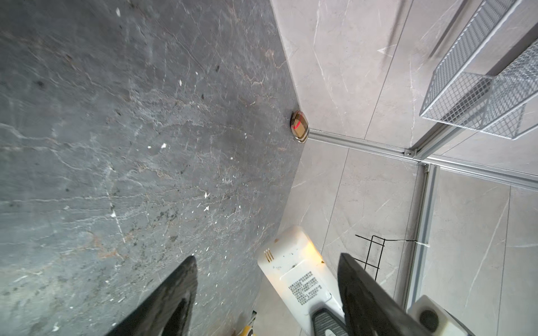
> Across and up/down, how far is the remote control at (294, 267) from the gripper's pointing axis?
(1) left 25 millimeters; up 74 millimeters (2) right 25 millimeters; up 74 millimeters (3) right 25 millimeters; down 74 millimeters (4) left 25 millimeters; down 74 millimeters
(3)
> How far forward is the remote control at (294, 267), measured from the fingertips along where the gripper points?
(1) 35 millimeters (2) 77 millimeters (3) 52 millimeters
(3)
